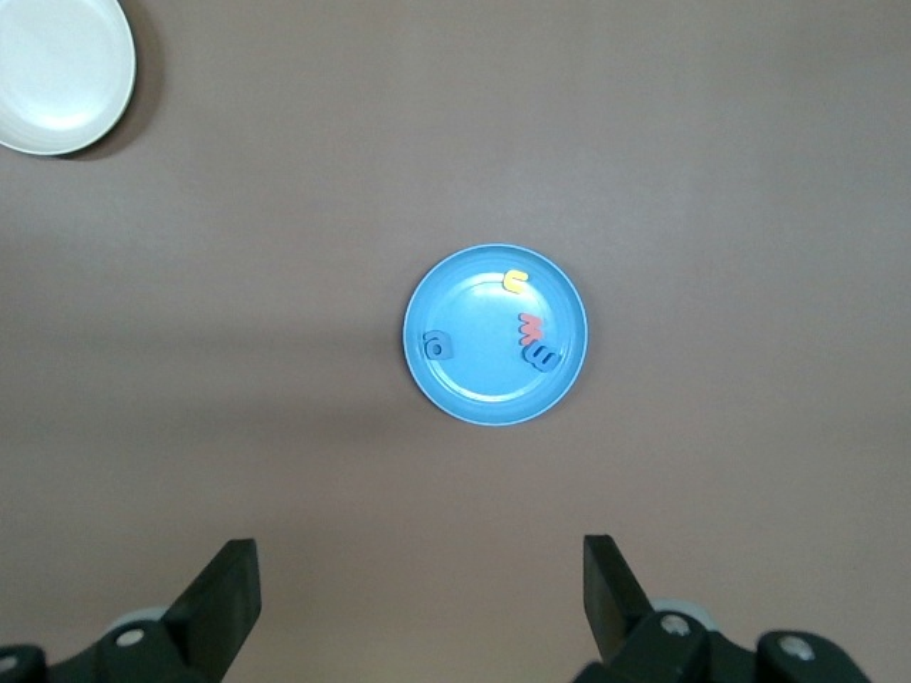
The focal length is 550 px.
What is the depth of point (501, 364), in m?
0.614
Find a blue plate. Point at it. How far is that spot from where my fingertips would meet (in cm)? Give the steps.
Where the fingertips would meet: pixel (422, 544), depth ≈ 16.4 cm
Blue plate: pixel (494, 337), depth ≈ 61.1 cm
Forward = object depth − fingertip depth = 61.1 − 16.4 = 44.7 cm
Right of the fingertips ≈ 5.1 cm
Down from the fingertips ≈ -6.6 cm
Distance = √(forward² + right² + down²) = √(44.7² + 5.1² + (-6.6)²) = 45.5 cm
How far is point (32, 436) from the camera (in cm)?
63.0
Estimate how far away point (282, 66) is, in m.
0.579
